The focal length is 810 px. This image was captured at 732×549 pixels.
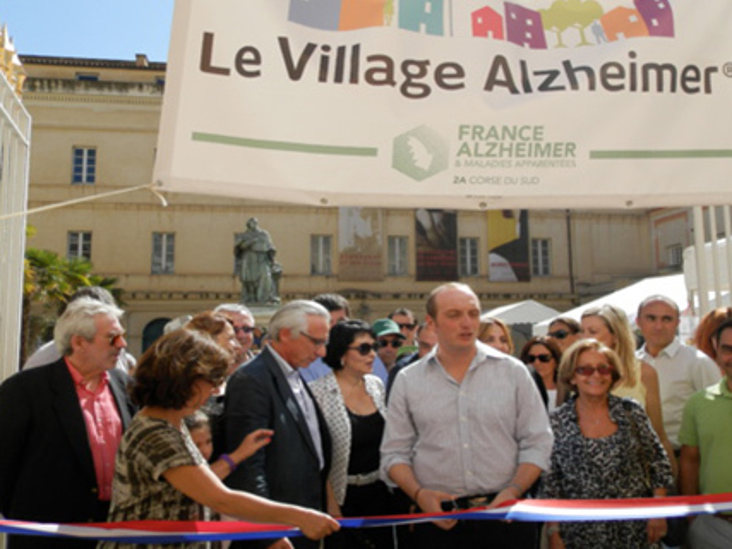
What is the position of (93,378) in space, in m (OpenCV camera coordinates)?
(-1.15, 0.44, 3.45)

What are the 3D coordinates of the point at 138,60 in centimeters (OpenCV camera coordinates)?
(-897, -840, 3212)

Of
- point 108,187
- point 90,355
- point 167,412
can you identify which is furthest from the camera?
point 108,187

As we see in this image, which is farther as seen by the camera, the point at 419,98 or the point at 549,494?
the point at 549,494

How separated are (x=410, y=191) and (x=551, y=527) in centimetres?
177

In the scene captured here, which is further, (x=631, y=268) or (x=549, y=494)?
(x=631, y=268)

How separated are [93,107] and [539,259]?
17.6 meters

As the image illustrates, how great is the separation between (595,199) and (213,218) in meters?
27.1

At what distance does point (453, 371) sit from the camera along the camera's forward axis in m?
3.47

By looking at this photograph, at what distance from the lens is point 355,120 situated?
303 centimetres

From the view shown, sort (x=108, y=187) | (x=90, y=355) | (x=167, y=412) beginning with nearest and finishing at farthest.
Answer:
(x=167, y=412), (x=90, y=355), (x=108, y=187)

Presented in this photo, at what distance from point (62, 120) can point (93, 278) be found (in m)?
6.79

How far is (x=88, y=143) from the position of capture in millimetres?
29267

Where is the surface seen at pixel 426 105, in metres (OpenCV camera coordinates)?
(0.23, -0.64, 3.08)

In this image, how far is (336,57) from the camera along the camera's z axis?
3.04 meters

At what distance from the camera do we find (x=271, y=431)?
3.48m

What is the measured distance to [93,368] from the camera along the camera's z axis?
3382 millimetres

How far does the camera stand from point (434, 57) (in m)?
3.09

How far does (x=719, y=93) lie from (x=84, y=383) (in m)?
2.85

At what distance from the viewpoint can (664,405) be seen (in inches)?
180

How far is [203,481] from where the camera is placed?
2631 millimetres

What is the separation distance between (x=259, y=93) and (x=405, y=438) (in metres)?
1.55

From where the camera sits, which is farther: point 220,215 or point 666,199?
point 220,215
